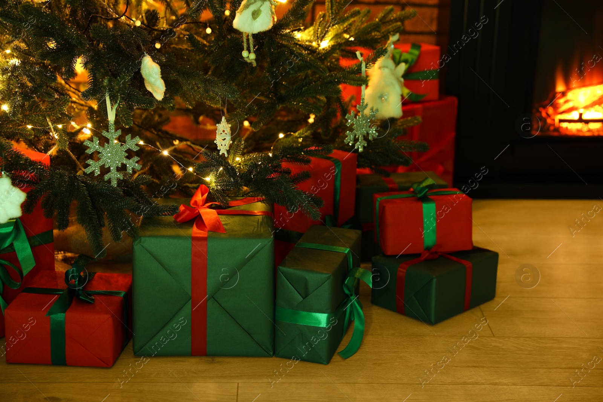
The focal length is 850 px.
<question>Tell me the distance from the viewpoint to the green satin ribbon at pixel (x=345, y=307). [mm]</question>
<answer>1486</answer>
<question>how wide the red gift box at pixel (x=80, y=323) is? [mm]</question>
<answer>210</answer>
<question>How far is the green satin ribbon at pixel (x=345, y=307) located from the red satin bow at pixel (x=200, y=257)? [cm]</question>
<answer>27.1</answer>
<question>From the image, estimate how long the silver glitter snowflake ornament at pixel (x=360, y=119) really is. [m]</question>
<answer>0.193</answer>
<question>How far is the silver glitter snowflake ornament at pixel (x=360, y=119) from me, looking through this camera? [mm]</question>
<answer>1653</answer>
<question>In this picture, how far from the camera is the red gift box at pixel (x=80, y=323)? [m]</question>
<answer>1.411</answer>
